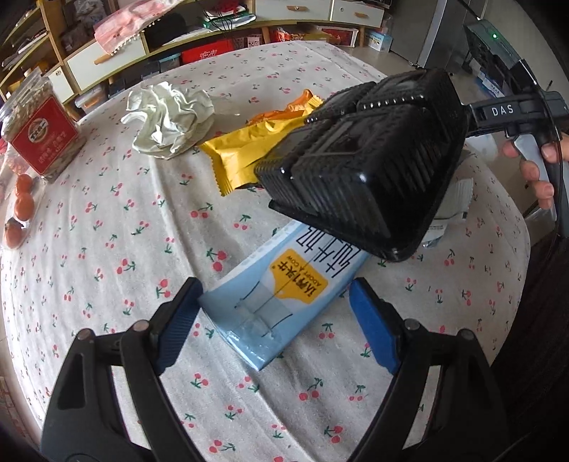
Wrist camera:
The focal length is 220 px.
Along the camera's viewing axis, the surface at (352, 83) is 10.0 inches out.
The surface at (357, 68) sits 11.3 inches from the camera.
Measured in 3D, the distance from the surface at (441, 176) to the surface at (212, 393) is 6.5 inches.
